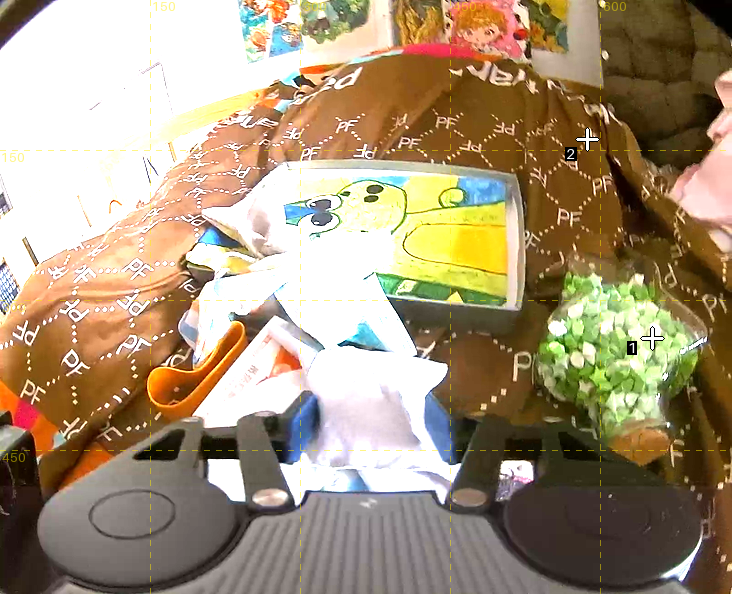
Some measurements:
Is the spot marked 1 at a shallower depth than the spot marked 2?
yes
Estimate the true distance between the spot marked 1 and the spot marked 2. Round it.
roughly 0.38 meters
